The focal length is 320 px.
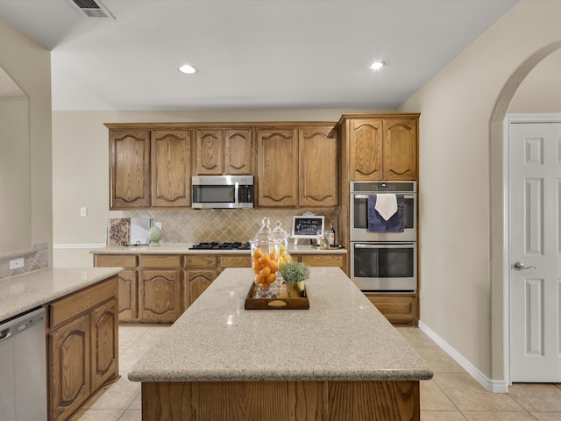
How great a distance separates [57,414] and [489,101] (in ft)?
11.4

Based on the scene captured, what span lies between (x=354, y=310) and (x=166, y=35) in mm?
2328

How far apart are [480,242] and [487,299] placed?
0.43m

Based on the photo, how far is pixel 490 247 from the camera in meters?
2.35

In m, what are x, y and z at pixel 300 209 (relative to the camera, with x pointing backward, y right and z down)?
(-4.13, 0.25, -0.02)

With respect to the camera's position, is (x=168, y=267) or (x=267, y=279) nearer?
(x=267, y=279)

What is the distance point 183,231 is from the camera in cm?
427

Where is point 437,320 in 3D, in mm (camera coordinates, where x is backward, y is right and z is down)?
(-3182, 1562, 1092)

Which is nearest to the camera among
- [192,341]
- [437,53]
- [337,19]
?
[192,341]

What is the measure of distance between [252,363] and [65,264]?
14.1 ft

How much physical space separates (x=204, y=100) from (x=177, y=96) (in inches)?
12.4

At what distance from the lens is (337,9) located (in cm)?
208

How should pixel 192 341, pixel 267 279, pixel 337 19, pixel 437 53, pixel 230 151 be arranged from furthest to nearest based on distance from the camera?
pixel 230 151, pixel 437 53, pixel 337 19, pixel 267 279, pixel 192 341

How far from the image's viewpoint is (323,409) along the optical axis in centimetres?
103

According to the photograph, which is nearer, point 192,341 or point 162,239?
point 192,341

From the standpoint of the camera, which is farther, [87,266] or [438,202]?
[87,266]

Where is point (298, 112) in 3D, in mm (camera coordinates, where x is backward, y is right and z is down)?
(-4242, 238, -1294)

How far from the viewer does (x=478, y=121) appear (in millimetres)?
2475

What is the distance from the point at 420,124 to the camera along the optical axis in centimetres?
357

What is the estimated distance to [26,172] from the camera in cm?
238

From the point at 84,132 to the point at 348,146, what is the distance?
11.3 feet

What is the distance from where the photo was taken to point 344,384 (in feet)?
3.39

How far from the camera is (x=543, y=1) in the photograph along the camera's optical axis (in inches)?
72.8
